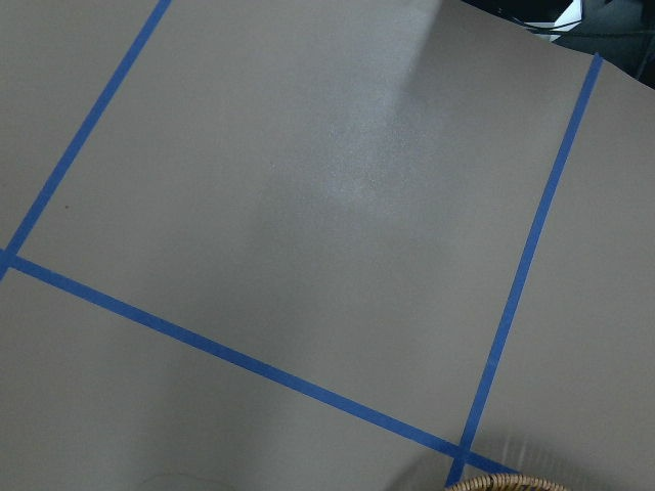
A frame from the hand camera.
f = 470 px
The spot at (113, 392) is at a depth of 0.366 m.
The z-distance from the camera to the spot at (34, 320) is 0.370 m.
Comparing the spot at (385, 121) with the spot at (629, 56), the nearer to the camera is the spot at (385, 121).
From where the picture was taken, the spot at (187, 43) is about 0.430 m away.
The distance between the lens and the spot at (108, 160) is 0.401 m.
